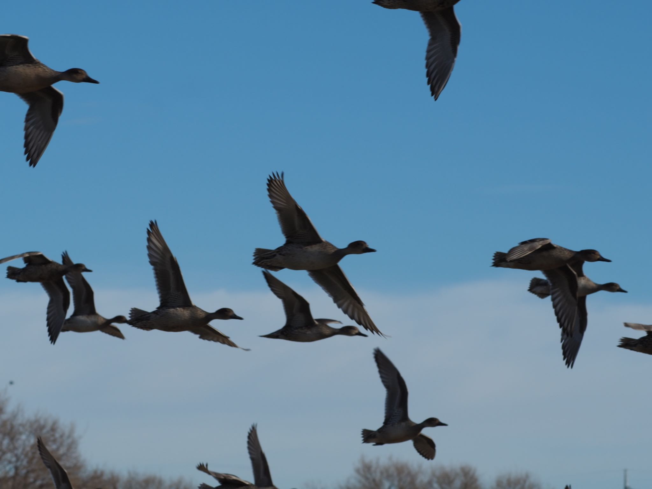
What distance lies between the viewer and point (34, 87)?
14531 millimetres

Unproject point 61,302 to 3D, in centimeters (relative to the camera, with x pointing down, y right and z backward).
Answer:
(113, -513, -1894)

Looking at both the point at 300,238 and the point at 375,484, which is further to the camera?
the point at 375,484

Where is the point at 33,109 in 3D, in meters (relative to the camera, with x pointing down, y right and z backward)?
(-2.12, -4.59, -15.32)

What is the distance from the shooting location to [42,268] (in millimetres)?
18109

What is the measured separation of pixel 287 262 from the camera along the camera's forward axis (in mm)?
15180

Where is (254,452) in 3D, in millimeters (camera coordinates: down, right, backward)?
(3927, -1349, -18453)

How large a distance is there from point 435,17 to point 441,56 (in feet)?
2.14

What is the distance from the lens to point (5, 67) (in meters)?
14.1

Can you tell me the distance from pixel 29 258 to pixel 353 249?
253 inches

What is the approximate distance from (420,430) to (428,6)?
28.6ft

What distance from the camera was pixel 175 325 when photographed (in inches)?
611

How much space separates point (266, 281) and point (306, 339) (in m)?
1.52

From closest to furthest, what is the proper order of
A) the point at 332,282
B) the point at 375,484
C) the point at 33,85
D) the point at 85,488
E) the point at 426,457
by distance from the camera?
the point at 33,85
the point at 332,282
the point at 426,457
the point at 85,488
the point at 375,484

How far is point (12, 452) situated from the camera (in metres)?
46.2

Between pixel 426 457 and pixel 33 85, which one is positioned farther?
pixel 426 457

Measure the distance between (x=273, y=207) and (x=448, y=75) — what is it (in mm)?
3348

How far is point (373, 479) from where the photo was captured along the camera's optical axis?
6788 centimetres

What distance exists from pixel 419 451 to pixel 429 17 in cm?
949

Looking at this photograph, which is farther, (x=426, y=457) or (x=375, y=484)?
(x=375, y=484)

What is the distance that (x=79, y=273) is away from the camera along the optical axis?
2127cm

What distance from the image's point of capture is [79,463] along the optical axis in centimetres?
4681

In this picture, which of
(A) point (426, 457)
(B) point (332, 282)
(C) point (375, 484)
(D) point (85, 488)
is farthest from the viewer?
(C) point (375, 484)
